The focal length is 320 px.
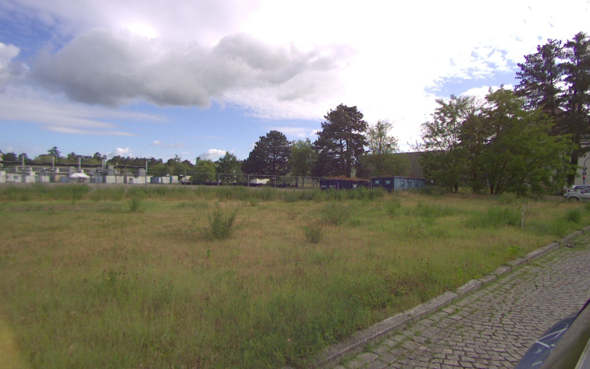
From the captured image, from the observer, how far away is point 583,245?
8.86m

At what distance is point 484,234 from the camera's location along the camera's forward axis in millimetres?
8951

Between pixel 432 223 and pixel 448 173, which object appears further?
pixel 448 173

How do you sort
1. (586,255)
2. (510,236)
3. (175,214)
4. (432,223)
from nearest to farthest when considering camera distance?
(586,255) < (510,236) < (432,223) < (175,214)

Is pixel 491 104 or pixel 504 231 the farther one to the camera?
pixel 491 104

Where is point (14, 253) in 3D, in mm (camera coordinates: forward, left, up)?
(6152, 5479, -1293)

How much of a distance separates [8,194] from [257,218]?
57.4ft

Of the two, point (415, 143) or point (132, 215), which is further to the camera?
point (415, 143)

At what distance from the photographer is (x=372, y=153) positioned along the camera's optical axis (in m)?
65.9

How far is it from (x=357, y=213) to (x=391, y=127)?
58.8 m

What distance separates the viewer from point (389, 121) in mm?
69055

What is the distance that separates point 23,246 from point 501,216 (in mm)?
13248

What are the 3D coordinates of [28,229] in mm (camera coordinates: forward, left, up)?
(8425, 7125, -1157)

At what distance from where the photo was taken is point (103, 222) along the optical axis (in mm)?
10419

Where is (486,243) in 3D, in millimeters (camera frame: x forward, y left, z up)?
(7536, -4410, -1308)

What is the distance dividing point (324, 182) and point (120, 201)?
23077 mm

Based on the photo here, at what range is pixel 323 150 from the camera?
234ft

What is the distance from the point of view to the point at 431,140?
120ft

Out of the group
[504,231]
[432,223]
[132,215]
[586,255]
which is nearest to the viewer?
[586,255]

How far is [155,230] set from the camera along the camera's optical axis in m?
8.81

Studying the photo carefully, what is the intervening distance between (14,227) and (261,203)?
429 inches

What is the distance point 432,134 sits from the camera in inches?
1286

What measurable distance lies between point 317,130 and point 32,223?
212ft
